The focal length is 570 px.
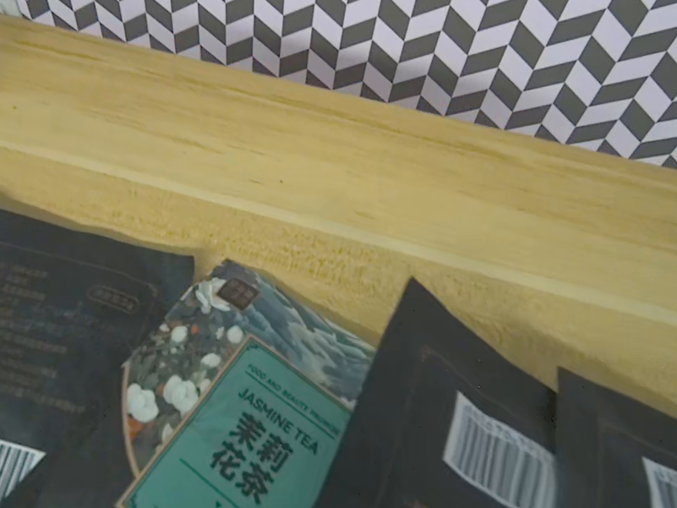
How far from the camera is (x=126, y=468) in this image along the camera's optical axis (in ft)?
0.42

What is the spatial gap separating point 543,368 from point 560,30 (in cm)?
29.4

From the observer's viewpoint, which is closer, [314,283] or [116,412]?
[116,412]

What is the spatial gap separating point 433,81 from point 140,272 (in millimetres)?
335

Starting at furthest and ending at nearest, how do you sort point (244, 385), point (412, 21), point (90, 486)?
1. point (412, 21)
2. point (244, 385)
3. point (90, 486)

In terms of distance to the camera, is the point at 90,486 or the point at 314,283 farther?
the point at 314,283

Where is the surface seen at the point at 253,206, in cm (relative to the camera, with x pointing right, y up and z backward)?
(-2.7, 1.4, -17.6)

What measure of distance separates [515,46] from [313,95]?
251 millimetres

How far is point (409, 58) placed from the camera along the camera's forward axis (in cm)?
42.9

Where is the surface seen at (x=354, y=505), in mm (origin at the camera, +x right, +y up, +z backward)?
(2, -54, -136)

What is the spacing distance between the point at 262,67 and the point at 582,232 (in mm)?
318

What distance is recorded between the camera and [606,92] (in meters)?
0.43

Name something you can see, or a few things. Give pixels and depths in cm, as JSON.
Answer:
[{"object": "shelf", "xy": [164, 116], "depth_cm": 18.7}, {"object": "green-faced tea bag", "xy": [234, 439], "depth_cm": 13.7}]

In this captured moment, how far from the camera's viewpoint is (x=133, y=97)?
7.45 inches

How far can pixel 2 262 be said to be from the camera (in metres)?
0.14

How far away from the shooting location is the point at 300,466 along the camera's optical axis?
0.14 metres

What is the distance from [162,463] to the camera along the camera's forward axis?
12.9cm

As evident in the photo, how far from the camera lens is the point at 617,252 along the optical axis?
0.634ft
